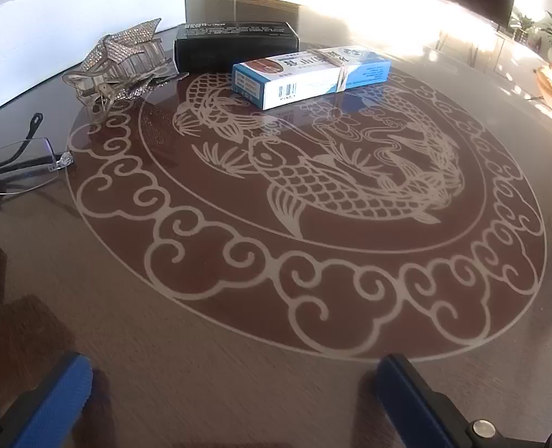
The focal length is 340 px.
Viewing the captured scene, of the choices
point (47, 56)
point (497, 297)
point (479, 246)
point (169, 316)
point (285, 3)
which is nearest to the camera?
point (169, 316)

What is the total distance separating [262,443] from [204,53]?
27.7cm

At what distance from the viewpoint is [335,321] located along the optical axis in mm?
128

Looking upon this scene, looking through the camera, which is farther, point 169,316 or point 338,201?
point 338,201

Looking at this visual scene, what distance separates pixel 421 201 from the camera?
18.3 cm

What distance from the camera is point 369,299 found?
13.6 cm

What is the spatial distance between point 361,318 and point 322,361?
0.084 ft

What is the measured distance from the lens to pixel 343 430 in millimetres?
100

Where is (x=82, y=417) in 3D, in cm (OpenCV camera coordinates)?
(-6.7, 6.8, 8.9)

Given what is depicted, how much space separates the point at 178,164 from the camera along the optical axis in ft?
0.598

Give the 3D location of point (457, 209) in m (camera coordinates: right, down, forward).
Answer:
(0.111, -0.011, 0.183)

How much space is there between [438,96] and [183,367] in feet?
1.082

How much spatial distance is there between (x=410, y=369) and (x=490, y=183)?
0.586ft

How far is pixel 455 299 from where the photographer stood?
141mm

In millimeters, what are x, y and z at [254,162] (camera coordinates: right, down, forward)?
(-12, -35, 188)

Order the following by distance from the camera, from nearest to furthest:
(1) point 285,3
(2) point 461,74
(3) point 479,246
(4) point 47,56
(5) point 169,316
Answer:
(5) point 169,316 → (3) point 479,246 → (4) point 47,56 → (2) point 461,74 → (1) point 285,3

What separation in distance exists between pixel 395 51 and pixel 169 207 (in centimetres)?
37.8

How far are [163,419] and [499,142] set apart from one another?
1.080 ft

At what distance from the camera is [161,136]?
0.658 ft

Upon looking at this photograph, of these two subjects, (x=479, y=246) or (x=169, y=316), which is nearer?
(x=169, y=316)

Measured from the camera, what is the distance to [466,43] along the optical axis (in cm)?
206.4

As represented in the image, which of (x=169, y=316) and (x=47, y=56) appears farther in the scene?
(x=47, y=56)

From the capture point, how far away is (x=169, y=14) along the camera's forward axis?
0.353 metres
